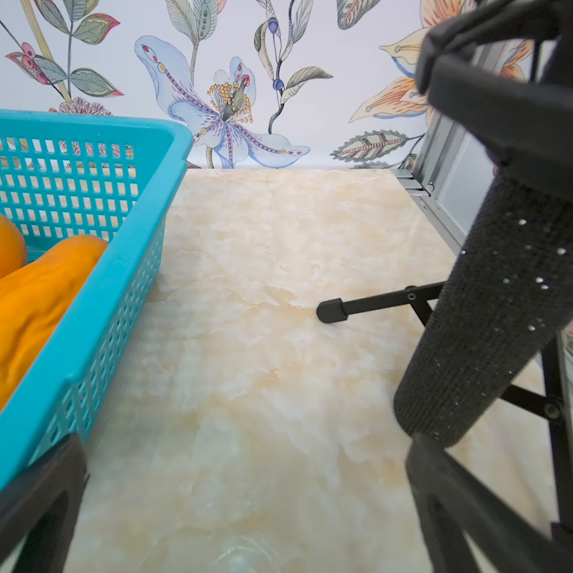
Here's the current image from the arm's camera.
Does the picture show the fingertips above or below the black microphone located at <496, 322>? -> below
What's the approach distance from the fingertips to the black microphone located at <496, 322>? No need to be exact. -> 5cm
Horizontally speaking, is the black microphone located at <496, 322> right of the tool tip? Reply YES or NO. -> YES
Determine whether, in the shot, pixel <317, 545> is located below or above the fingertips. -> below
